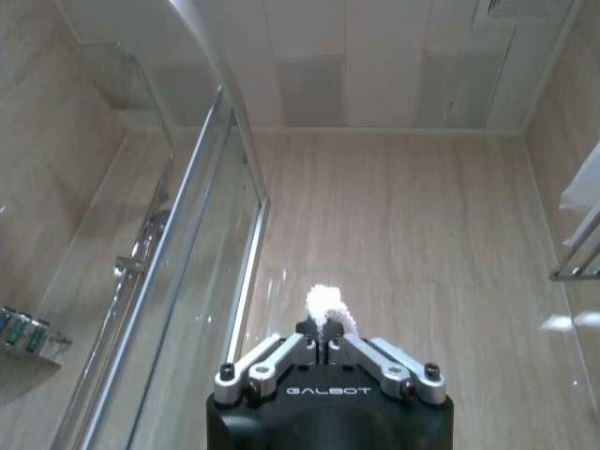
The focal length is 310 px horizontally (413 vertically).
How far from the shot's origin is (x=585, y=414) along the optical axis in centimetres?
86.6

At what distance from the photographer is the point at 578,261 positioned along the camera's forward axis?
2.389 feet

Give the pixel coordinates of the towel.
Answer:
[326, 304]

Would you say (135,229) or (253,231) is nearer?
(253,231)

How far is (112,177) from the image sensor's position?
148.5cm

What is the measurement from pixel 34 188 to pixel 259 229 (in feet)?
2.93

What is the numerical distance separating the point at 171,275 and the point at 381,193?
0.86 meters

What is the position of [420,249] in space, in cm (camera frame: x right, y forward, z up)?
(43.7, 113.8, -5.7)

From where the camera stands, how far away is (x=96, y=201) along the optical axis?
1.43 m

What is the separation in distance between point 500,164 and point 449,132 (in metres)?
0.23

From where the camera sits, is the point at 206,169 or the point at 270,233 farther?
the point at 270,233

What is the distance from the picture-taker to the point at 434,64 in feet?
3.90

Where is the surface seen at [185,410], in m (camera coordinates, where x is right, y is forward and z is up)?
(-0.312, 0.792, -0.356)

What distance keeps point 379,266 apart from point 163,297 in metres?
0.74

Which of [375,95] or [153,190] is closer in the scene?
[375,95]

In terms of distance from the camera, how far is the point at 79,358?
1.10 m

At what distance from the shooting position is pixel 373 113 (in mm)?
1351

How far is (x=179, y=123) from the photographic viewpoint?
152.9 centimetres
